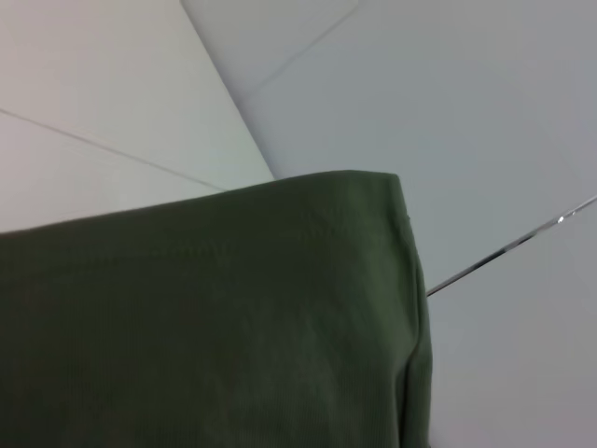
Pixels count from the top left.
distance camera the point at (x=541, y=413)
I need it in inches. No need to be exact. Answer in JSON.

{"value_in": 24}

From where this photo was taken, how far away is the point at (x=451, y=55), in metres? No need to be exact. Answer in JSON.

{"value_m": 0.70}

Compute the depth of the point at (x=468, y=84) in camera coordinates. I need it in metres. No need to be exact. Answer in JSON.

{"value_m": 0.68}

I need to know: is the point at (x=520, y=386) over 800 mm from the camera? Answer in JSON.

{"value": false}

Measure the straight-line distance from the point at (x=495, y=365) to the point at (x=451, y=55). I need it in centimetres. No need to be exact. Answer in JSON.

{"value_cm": 37}

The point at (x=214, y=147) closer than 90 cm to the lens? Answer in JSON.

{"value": true}

